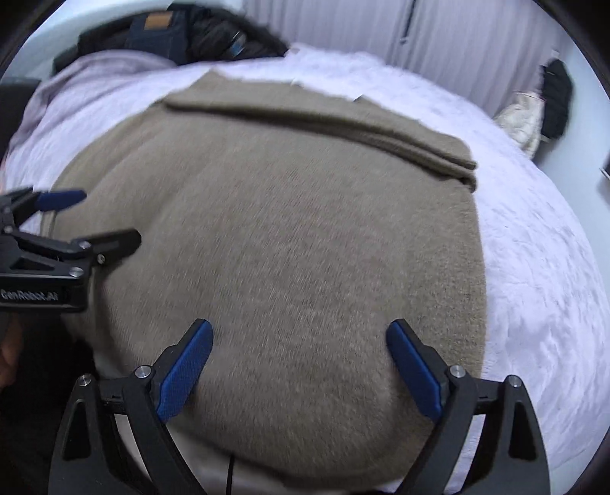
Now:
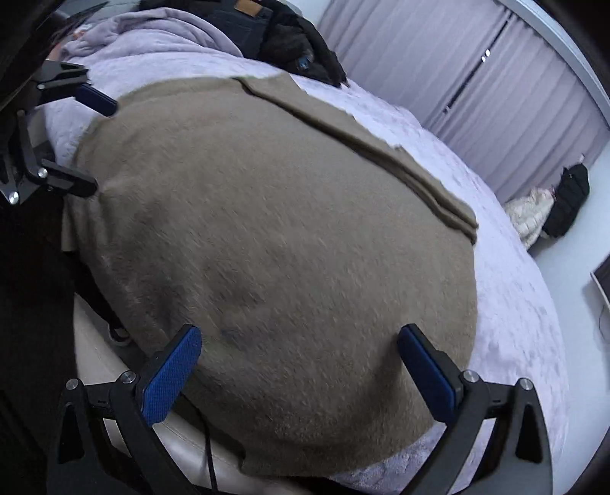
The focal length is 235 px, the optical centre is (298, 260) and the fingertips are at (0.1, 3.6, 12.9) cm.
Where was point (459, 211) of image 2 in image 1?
[447, 154]
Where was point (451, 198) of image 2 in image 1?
[433, 140]
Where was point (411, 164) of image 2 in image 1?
[376, 115]
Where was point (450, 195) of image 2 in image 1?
[433, 133]
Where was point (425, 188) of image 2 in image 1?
[398, 141]
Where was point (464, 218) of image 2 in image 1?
[455, 160]
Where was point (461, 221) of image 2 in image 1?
[452, 164]
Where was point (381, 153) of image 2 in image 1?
[335, 119]
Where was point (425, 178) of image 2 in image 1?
[395, 128]
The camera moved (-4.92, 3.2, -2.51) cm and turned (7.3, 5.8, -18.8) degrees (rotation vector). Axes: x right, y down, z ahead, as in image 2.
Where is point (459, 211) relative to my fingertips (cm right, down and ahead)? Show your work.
In image 1: (447, 154)
Lens distortion: too large to triangulate
Depth by eye ≈ 22.4 cm
Right of the camera ≈ 18.9 cm
Down from the camera ≈ -5.7 cm
Offset = (right, down, depth) − fingertips = (18.9, -5.7, 22.4) − (0.1, 3.6, 12.9) = (18.8, -9.3, 9.5) cm
Is that point where the fingertips would close? no
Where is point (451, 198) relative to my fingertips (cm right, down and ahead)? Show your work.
In image 1: (433, 140)
Lens distortion: too large to triangulate
Depth by eye ≈ 24.0 cm
Right of the camera ≈ 19.0 cm
Down from the camera ≈ -7.7 cm
Offset = (right, down, depth) − fingertips = (19.0, -7.7, 24.0) − (0.1, 3.6, 12.9) = (18.9, -11.3, 11.1) cm
Is that point where the fingertips would close? no
